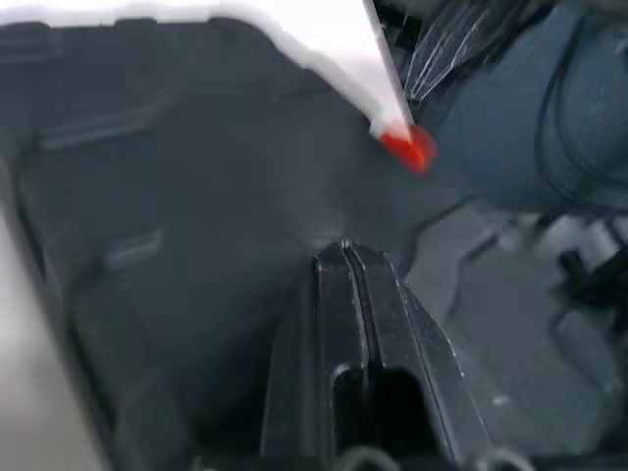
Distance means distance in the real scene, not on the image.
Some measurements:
Based on this photo, what's the distance between pixel (x=150, y=288) and pixel (x=55, y=359)?
That's roughly 0.040 m.

So how far away from us is pixel (x=131, y=237) in this picture?
Approximately 0.094 m.

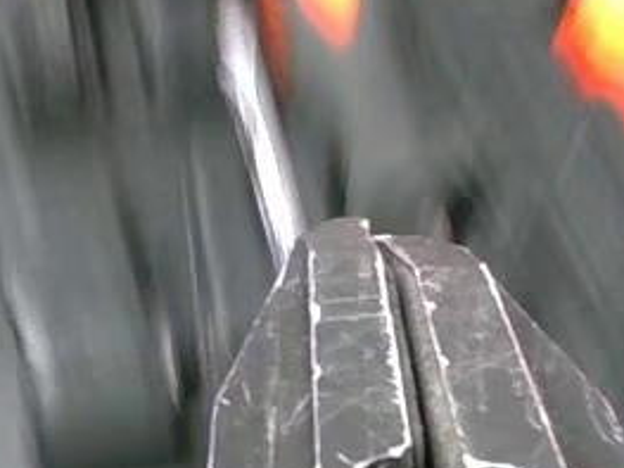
Based on this photo, what's the distance between pixel (x=575, y=424) and pixel (x=183, y=169)?
That's roughly 0.145 m.

So how far away from us is pixel (x=183, y=169) in this picture?
Approximately 0.203 m.

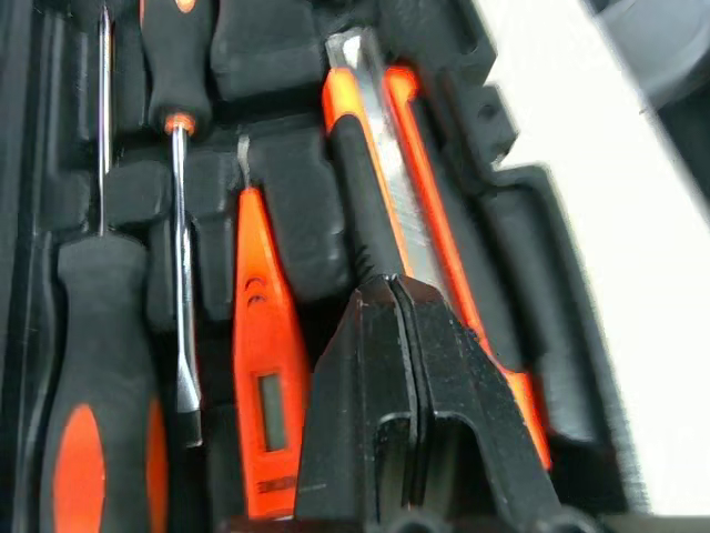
Based on this photo, what's the distance between pixel (x=32, y=198) and pixel (x=311, y=239)?
That's roughly 0.079 m.

So how far away from us is pixel (x=572, y=426) in this picture?
Approximately 0.095 m.

